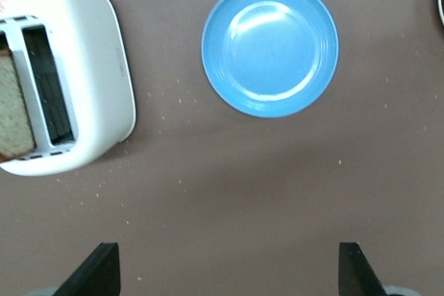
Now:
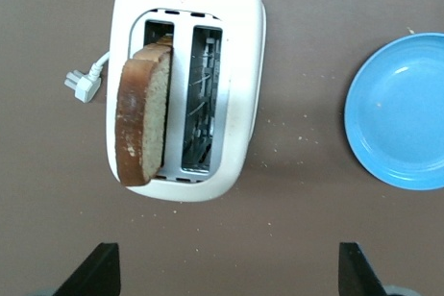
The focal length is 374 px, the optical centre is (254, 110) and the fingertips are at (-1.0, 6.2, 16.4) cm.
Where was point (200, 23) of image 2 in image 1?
[25, 25]
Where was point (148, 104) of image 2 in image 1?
out of view
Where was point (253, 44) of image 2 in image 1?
[74, 28]
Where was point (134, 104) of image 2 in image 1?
out of view
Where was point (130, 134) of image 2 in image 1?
out of view
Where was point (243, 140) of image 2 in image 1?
[93, 107]
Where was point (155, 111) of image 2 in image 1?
[1, 102]
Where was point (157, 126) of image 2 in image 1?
[11, 114]
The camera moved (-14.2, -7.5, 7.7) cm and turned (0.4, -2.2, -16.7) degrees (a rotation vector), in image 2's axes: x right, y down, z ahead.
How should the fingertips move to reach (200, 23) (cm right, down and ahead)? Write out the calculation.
In image 1: (25, 25)
Lens distortion: small
Corrected for the turn = (25, 25) rotated by (-0.4, 2.2, 16.7) degrees = (77, -29)
Shift in x = 77 - 200 = -123 px
Pixels from centre = 77 - 254 = -177 px
Depth = (focal length * move right - pixels from centre * move ahead) / shift = (374 * (-14.2) - (-177) * 7.7) / (-123) = (-5310.8 - (-1362.9)) / (-123) = -3947.9 / (-123) = 32.1 cm
Right of the camera = (x - centre x) * depth / focal length = (200 - 254) * 32.1 / 374 = -4.6 cm
Down from the camera = (y - centre y) * depth / focal length = (23 - 110) * 32.1 / 374 = -7.5 cm
From the fingertips = (right, down, depth) - fingertips = (-4.6, -7.5, 32.1) - (-1.0, 6.2, 16.4) = (-3.6, -13.7, 15.7) cm
Between the fingers? no
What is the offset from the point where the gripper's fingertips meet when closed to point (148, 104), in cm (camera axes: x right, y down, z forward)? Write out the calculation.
In image 1: out of view, so can't triangulate
Estimated depth ~ 26.6 cm
Right of the camera = (x - centre x) * depth / focal length = (148 - 254) * 26.6 / 374 = -7.5 cm
Down from the camera = (y - centre y) * depth / focal length = (104 - 110) * 26.6 / 374 = -0.4 cm
From the fingertips = (right, down, depth) - fingertips = (-7.5, -0.4, 26.6) - (-1.0, 6.2, 16.4) = (-6.5, -6.6, 10.2) cm
Between the fingers? no
